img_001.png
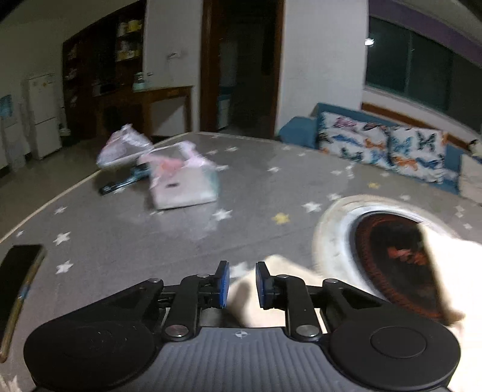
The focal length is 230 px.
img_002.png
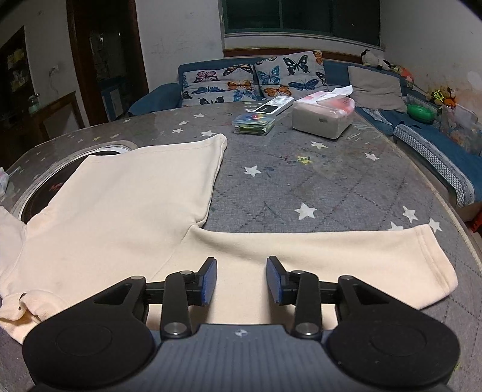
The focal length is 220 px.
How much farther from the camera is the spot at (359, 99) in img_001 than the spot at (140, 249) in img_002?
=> 1.5 metres
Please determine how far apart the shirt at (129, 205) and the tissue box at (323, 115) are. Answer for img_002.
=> 0.3 metres
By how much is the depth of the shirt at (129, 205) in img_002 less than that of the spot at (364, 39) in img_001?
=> 1.1 metres
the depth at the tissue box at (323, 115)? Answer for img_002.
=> 0.3 metres
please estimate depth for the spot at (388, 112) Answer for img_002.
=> 1.5 metres
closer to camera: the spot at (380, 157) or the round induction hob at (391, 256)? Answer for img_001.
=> the round induction hob at (391, 256)
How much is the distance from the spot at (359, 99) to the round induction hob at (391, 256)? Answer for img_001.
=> 2.0 metres
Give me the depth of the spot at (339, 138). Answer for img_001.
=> 1.6 metres
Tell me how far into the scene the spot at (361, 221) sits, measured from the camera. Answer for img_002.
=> 0.2 metres
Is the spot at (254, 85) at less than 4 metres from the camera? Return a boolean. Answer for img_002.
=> true
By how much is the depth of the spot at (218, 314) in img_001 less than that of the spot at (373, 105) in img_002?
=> 1.4 metres
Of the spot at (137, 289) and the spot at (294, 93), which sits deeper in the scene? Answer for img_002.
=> the spot at (294, 93)
